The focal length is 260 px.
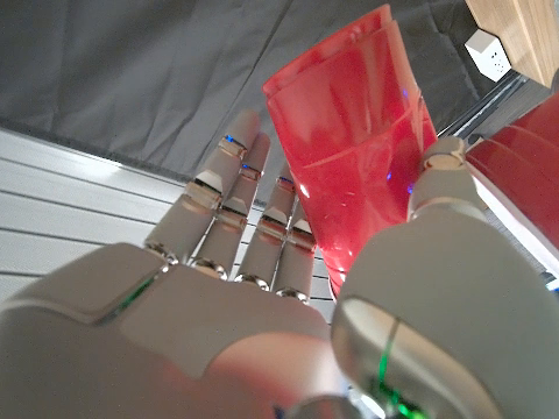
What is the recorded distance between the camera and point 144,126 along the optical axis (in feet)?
2.330

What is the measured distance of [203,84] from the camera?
677 millimetres

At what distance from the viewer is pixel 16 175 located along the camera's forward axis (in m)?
1.171

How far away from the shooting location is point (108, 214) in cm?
133.0

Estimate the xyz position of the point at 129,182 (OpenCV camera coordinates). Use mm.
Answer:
(-786, -131, 1363)

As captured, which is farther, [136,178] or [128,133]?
[136,178]

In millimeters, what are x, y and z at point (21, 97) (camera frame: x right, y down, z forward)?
(-576, -231, 586)

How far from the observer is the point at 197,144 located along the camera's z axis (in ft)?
2.610

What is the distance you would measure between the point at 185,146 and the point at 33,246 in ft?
2.989

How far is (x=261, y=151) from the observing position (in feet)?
0.455

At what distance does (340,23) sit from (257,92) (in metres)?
0.260

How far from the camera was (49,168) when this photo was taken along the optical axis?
1.243 meters

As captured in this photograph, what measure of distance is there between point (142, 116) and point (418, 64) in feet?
2.694

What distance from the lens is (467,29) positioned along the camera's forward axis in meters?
0.779

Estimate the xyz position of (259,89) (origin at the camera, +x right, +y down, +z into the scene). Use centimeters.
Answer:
(-5.6, -30.8, 72.7)

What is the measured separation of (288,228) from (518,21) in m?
0.783

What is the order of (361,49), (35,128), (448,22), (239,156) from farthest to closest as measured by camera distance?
(448,22)
(35,128)
(239,156)
(361,49)

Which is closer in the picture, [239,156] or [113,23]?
[239,156]

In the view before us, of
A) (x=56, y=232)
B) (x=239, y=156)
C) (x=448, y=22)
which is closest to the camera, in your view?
(x=239, y=156)

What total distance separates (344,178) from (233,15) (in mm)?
640

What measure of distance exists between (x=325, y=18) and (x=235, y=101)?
294 mm

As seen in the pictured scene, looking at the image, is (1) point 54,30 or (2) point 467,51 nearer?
(1) point 54,30

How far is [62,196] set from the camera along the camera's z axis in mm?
1250
